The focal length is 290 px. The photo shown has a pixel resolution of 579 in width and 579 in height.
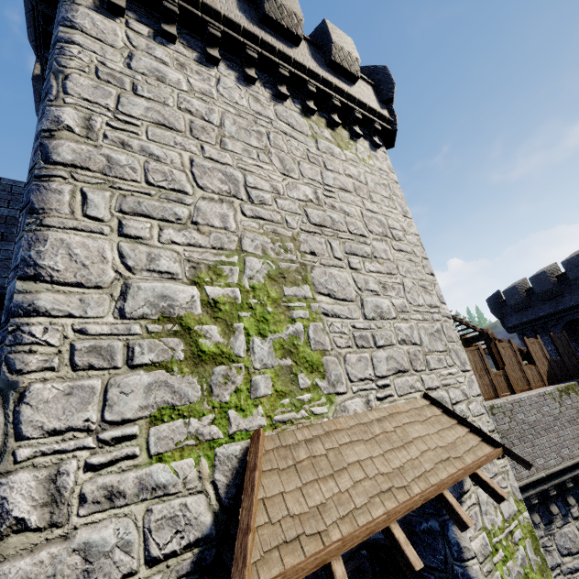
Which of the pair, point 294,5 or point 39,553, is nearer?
point 39,553

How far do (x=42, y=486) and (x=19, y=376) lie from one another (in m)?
1.10

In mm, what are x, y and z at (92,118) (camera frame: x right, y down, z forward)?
(-3158, -2729, 4677)

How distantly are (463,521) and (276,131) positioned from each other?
8518 mm

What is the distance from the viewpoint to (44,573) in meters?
2.59

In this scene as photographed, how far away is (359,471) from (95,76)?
7706mm

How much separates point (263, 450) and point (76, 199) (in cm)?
430

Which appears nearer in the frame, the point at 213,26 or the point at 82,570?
the point at 82,570

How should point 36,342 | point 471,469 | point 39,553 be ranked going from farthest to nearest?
point 471,469 → point 36,342 → point 39,553

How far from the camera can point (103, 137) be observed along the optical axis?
4658 millimetres

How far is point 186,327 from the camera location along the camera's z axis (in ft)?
13.7

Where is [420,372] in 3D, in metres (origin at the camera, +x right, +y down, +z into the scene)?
(3.00, 1.91, 6.74)

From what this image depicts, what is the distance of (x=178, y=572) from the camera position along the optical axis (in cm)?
309

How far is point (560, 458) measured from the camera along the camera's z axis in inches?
424

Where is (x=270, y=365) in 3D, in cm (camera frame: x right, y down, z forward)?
(-30, 123, 468)

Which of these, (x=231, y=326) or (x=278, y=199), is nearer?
(x=231, y=326)

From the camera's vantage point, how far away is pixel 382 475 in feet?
14.4

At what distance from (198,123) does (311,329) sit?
186 inches

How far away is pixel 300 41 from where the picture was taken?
8.86 metres

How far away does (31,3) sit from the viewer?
7.09 m

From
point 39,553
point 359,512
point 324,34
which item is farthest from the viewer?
point 324,34

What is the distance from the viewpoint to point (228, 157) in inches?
239

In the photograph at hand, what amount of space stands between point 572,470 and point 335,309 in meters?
12.4
